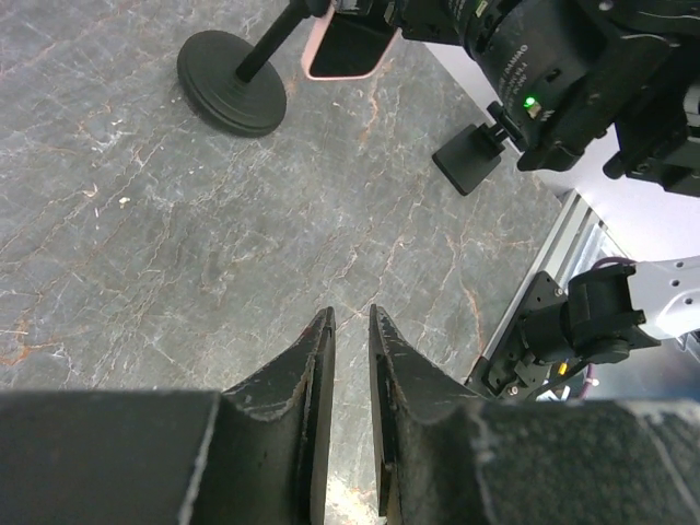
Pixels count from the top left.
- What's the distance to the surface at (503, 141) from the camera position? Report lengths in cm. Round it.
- 65 centimetres
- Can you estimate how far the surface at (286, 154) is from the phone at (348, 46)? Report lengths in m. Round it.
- 0.16 metres
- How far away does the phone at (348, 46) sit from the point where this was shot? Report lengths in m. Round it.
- 0.32 metres
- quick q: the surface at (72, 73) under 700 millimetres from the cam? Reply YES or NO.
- YES
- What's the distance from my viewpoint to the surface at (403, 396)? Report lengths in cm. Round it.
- 8 centimetres
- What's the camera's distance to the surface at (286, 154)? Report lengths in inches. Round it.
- 18 inches
